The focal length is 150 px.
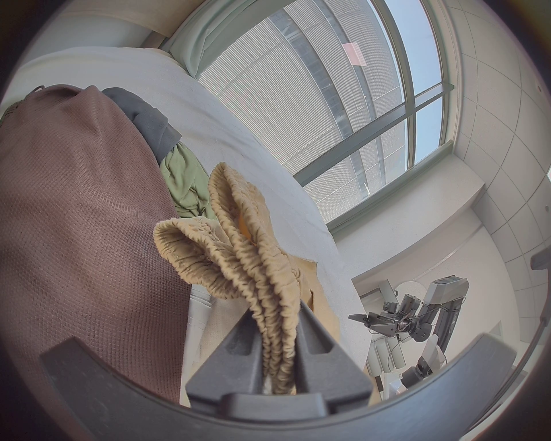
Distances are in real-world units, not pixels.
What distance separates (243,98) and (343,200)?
1753mm

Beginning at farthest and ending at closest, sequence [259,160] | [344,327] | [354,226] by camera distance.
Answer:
[354,226] > [259,160] > [344,327]

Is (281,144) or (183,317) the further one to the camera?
(281,144)

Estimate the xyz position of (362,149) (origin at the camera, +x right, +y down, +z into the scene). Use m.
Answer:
(0.966, -0.793, 1.403)

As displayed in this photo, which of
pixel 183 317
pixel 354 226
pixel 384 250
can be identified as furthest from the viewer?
pixel 354 226

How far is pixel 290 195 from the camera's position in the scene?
80.6 cm

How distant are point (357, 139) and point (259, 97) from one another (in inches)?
40.36

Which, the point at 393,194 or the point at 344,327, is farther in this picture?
the point at 393,194

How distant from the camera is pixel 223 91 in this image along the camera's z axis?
79.0 cm

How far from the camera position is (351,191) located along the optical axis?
74.68 inches

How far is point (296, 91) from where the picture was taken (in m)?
0.911

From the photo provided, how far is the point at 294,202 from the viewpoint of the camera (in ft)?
2.577

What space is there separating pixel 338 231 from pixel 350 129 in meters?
1.428

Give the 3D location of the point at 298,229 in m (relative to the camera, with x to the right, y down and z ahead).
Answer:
(0.096, 0.034, 0.598)

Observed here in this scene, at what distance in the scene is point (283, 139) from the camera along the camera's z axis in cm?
123.6

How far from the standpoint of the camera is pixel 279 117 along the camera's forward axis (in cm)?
106.4

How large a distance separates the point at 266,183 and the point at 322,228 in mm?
740

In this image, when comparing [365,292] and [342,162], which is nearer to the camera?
[342,162]

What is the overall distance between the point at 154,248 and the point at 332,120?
1.569 metres

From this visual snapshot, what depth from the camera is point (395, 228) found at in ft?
5.556

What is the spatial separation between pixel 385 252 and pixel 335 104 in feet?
6.074

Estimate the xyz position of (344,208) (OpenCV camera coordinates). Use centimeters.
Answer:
(104.4, -19.5, 212.7)

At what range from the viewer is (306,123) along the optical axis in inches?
45.68
